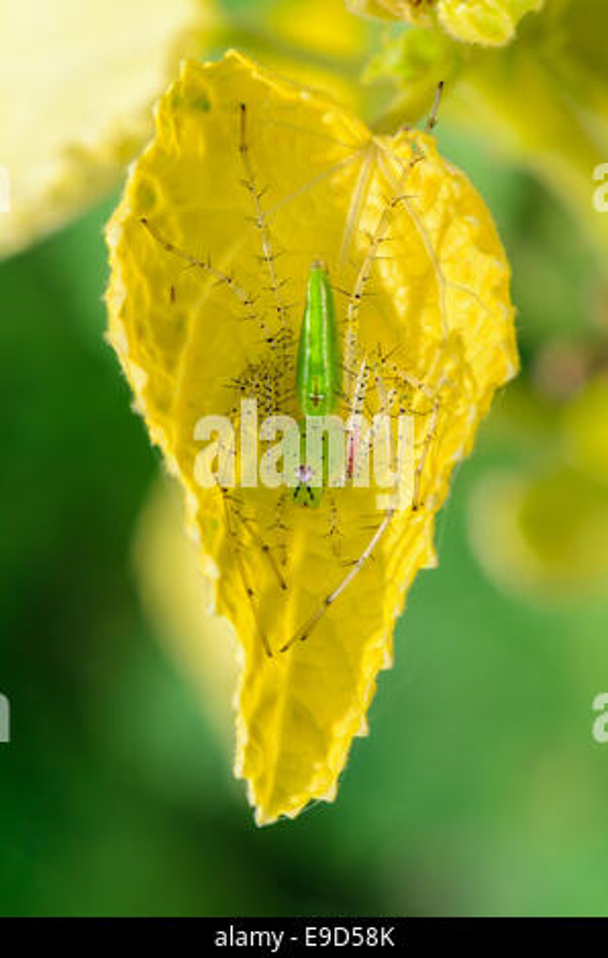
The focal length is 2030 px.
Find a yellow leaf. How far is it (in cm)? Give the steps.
Position in the image: (219, 329)
Edges: (286, 84), (323, 793)
Apparent span = √((323 - 286)² + (793 - 84)²) = 710 px
Physical span ≈ 5.3 cm
Distance = focal length · physical span / apparent span = 2030 · 5.3 / 710 = 15.2 cm
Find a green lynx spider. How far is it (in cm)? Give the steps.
Position in the image: (313, 374)
Edges: (243, 104), (309, 634)
Apparent span = √((309 - 243)² + (634 - 104)²) = 534 px
Physical span ≈ 4.0 cm
Distance = focal length · physical span / apparent span = 2030 · 4.0 / 534 = 15.2 cm
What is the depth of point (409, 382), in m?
0.154
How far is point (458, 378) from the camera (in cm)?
14.9
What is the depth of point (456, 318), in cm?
15.0
